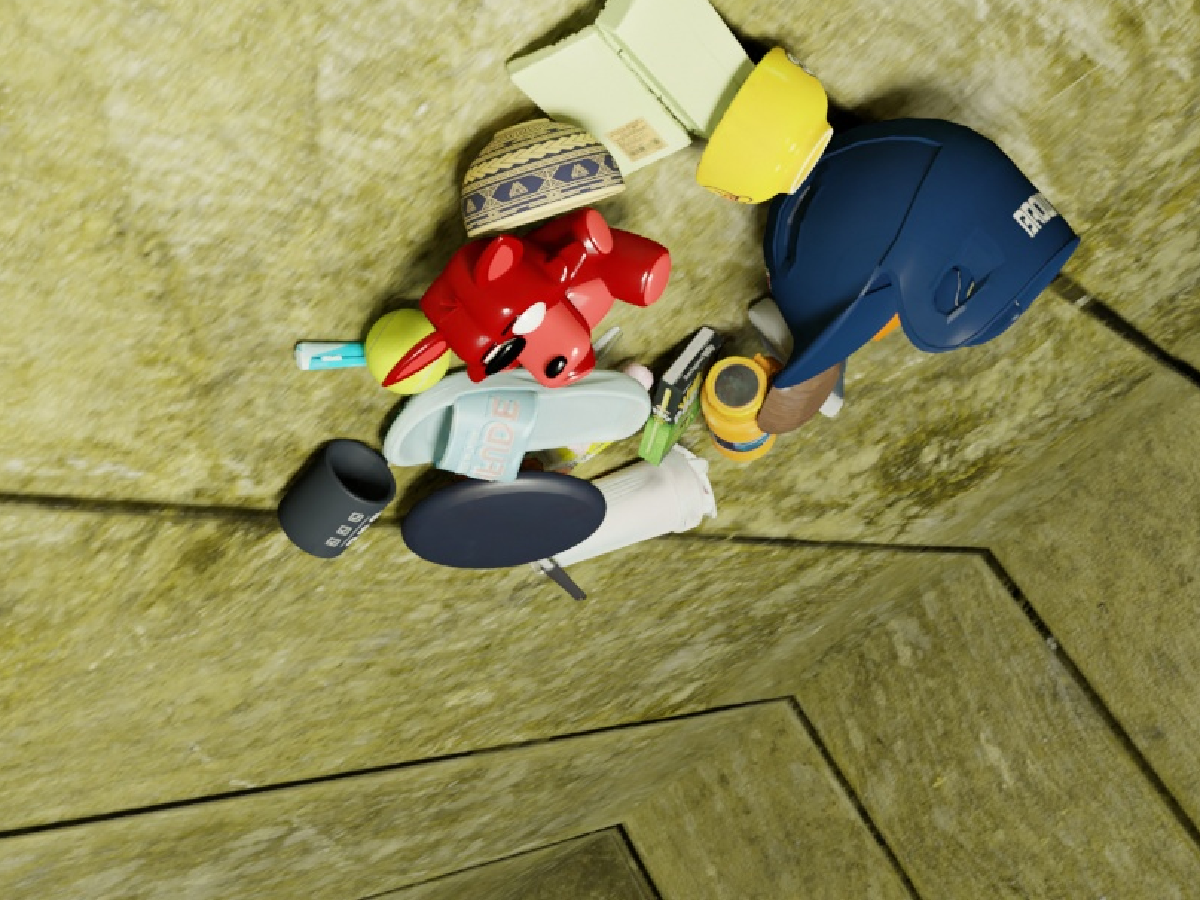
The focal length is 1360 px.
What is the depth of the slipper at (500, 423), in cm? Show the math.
Opposite edges: (387, 431), (644, 425)
Real size across the view ≈ 22.6 cm
Size in the image = √((644 − 387)² + (431 − 425)²) = 257 px
Distance from the camera = focal length × real size / size in the image = 1360 × 22.6 / 257 = 119.6 cm
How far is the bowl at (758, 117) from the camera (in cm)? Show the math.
Opposite edges: (812, 74), (729, 199)
Real size across the view ≈ 11.2 cm
Size in the image = √((812 − 729)² + (199 − 74)²) = 150 px
Distance from the camera = focal length × real size / size in the image = 1360 × 11.2 / 150 = 101.5 cm
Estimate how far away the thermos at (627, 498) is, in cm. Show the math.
Opposite edges: (552, 558), (713, 492)
Real size across the view ≈ 19.3 cm
Size in the image = √((713 − 552)² + (558 − 492)²) = 174 px
Distance from the camera = focal length × real size / size in the image = 1360 × 19.3 / 174 = 150.9 cm
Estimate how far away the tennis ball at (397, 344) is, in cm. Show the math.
Opposite edges: (382, 315), (429, 388)
Real size across the view ≈ 6.6 cm
Size in the image = √((429 − 382)² + (388 − 315)²) = 87 px
Distance from the camera = focal length × real size / size in the image = 1360 × 6.6 / 87 = 103.2 cm
